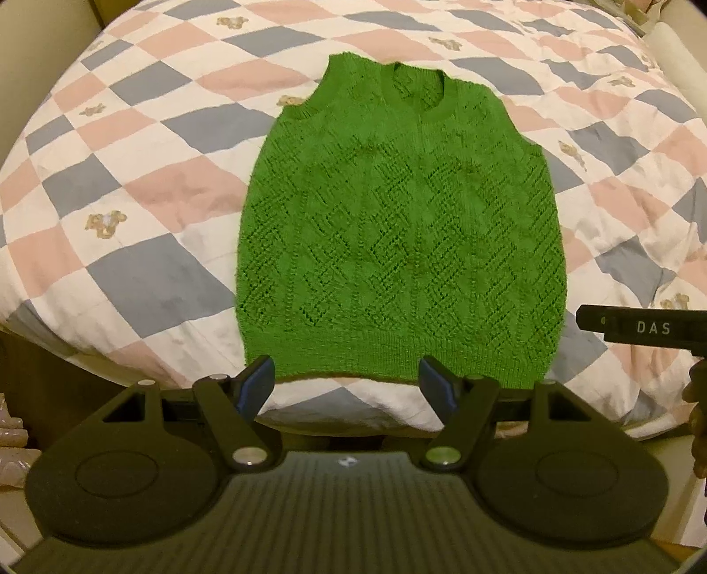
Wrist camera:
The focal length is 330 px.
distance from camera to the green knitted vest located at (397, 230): 37.5 centimeters.
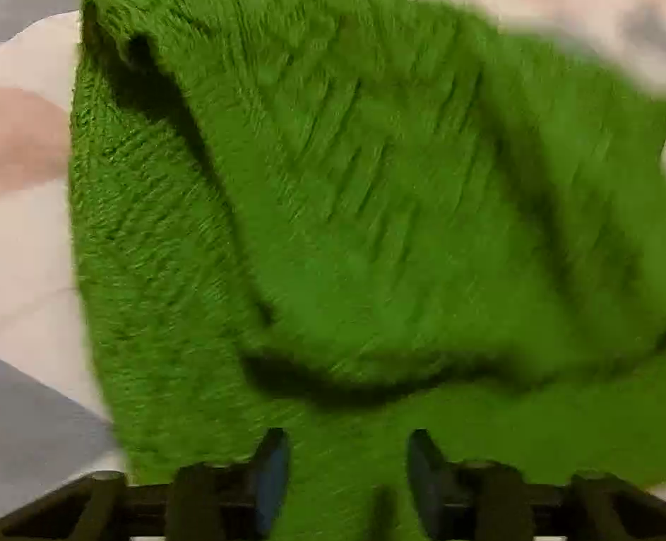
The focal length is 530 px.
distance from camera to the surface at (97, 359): 17.2 centimeters.
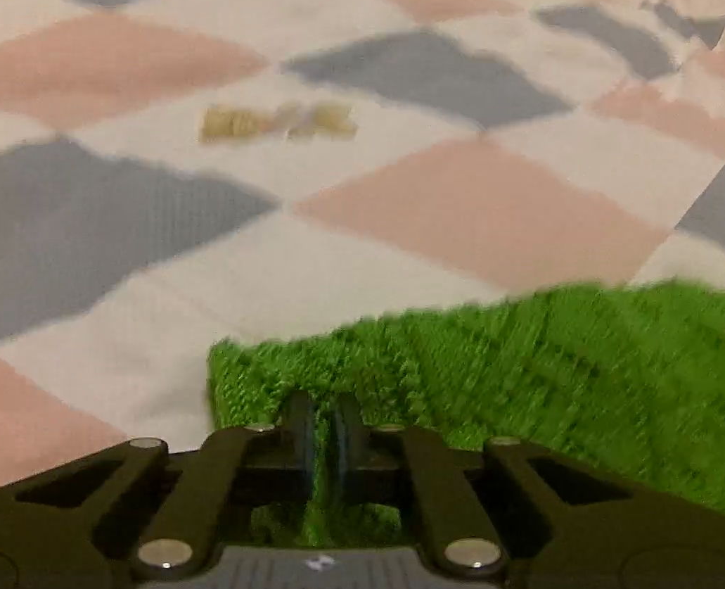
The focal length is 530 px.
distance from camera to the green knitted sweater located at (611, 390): 16.4 centimeters.
